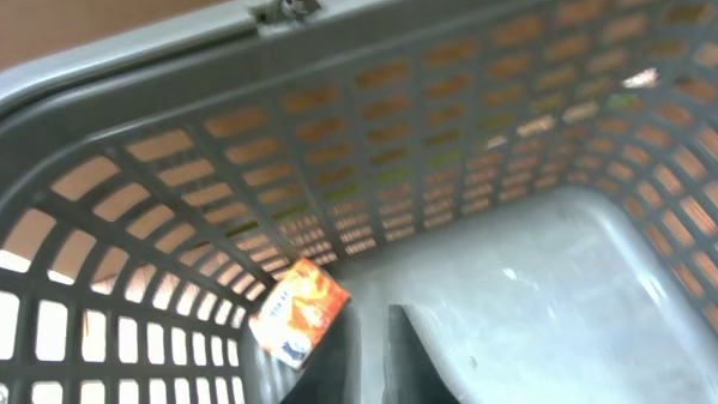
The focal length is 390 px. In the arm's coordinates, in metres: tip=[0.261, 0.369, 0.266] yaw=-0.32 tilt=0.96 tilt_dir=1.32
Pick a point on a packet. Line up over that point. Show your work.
Packet: pixel (307, 297)
Where the gripper would land: (402, 377)
Offset right in the picture: about -0.072 m
Offset up in the picture: about 0.055 m
Picture right, in the arm's axes = (cos(yaw), sin(yaw)) = (cos(-0.32), sin(-0.32)) = (0.949, -0.315)
Picture up, in the arm's axes = (-sin(yaw), cos(yaw)) = (0.315, 0.949)
Move = offset right * picture right + offset up * picture up = -0.072 * (0.949, -0.315) + 0.055 * (0.315, 0.949) = (-0.051, 0.075) m
Target = tip + move = (0.261, 0.369) + (-0.051, 0.075) = (0.210, 0.444) m
Distance to move = sqrt((-0.051)^2 + 0.075^2) = 0.091 m
Lined up already (within 0.02 m)? 0.091 >= 0.02, so no
